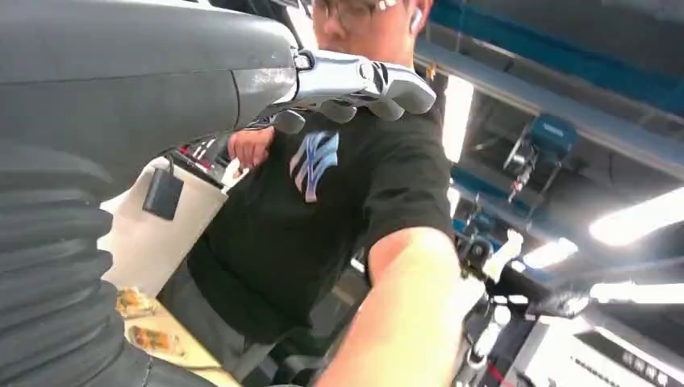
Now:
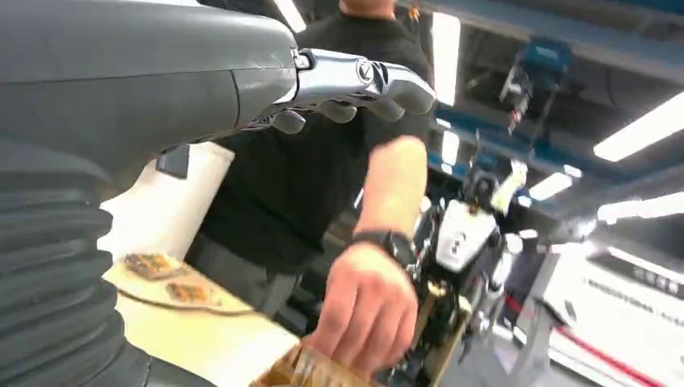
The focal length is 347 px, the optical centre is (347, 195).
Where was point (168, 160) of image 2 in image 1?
[157, 200]
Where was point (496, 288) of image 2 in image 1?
[478, 359]
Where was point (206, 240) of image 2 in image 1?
[184, 278]
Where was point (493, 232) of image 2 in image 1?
[481, 299]
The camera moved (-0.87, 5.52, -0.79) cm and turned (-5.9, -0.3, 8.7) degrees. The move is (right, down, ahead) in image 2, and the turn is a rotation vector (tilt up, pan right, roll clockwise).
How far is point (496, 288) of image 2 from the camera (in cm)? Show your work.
Match in image 1: (478, 359)
Lens distortion: small
Without the rotation = (478, 359) rotated by (5.9, 0.3, -8.7) degrees = (495, 297)
Parallax in y = 297 - 288 = 9 px, too small to triangulate
Estimated depth ≈ 206.1 cm
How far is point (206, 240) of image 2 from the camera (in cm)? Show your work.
Match in image 1: (184, 278)
Lens distortion: small
Without the rotation = (184, 278) rotated by (5.9, 0.3, -8.7) degrees = (201, 264)
Parallax in y = 264 - 240 = 24 px
Pixels from centre = 264 - 195 = 69 px
Depth = (focal length * move down - pixels from centre * move ahead) / parallax = (347 * 5.52 - 69 * (-0.79)) / 24 = (1915.44 - (-54.51)) / 24 = 1969.95 / 24 = 82.1 cm
